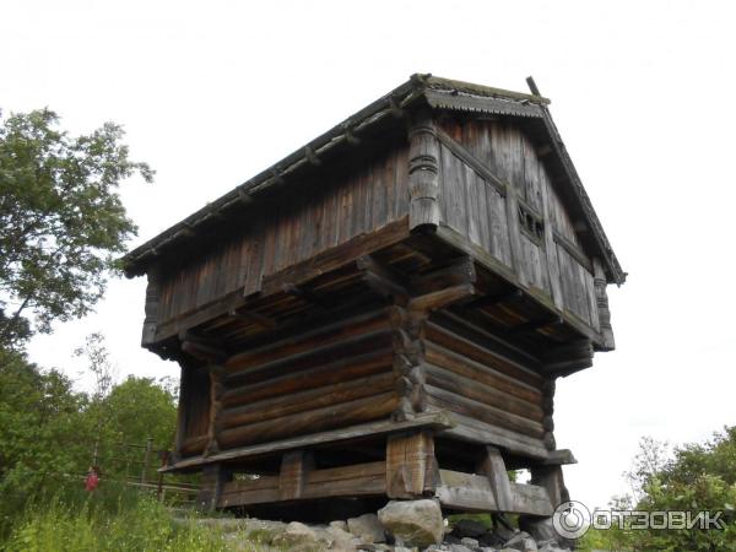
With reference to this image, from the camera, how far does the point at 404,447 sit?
7891 millimetres

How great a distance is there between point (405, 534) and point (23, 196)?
290 inches

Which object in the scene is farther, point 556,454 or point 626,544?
point 556,454

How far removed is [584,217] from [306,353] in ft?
19.2

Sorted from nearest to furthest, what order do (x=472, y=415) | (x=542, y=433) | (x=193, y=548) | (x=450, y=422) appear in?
1. (x=193, y=548)
2. (x=450, y=422)
3. (x=472, y=415)
4. (x=542, y=433)

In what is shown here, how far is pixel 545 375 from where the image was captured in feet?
38.7

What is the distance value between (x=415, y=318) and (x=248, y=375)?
12.1ft

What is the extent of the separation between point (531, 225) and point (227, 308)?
498cm

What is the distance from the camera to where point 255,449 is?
9.77 m

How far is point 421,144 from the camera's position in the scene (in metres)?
8.08

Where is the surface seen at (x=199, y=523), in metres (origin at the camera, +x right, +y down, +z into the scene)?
(-2.00, 2.93, 7.86)

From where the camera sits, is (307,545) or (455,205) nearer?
(307,545)

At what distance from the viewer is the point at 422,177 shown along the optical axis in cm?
783

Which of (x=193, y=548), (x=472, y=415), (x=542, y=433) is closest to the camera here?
(x=193, y=548)

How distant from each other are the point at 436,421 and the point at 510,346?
3.75 metres

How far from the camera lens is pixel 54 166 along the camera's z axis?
33.9 ft

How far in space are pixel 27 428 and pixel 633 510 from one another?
22.4ft

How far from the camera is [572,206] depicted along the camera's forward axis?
1228 centimetres

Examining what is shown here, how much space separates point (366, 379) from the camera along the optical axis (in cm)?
888

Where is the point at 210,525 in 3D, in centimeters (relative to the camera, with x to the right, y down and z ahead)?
(-189, 300, 796)

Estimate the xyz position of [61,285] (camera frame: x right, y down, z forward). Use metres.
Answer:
(-4.91, 0.15, 10.63)

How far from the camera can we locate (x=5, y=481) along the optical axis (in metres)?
7.08
